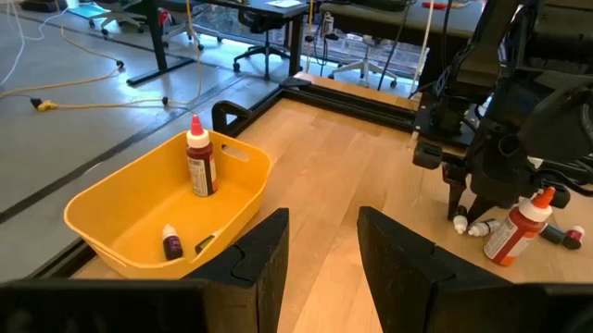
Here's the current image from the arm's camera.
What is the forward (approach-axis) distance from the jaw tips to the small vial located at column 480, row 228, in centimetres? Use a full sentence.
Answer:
In the pointing direction, the distance still to close between the jaws and the small vial located at column 480, row 228 is 26.3 centimetres.
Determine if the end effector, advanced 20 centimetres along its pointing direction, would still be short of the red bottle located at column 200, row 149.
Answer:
yep
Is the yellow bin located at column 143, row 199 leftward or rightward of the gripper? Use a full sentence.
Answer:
To bring the tool in line with the yellow bin located at column 143, row 199, nudge it left.
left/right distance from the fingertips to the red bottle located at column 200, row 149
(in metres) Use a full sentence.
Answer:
To line the gripper up with the red bottle located at column 200, row 149, it needs to move 0.139 metres to the left.
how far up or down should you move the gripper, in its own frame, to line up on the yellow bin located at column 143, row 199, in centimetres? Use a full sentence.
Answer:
For the arm to point straight at the yellow bin located at column 143, row 199, its up/down shift in gripper coordinates is 11.0 centimetres down.
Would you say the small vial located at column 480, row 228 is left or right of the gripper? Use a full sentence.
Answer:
Compared with the jaws, the small vial located at column 480, row 228 is off to the right.
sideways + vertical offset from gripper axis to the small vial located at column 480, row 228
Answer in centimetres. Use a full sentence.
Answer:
The sideways and vertical offset from the gripper's axis to the small vial located at column 480, row 228 is 23.9 centimetres to the right and 16.1 centimetres down.
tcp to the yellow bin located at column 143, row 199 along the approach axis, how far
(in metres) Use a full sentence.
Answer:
The gripper's remaining advance to be level with the yellow bin located at column 143, row 199 is 0.246 metres.
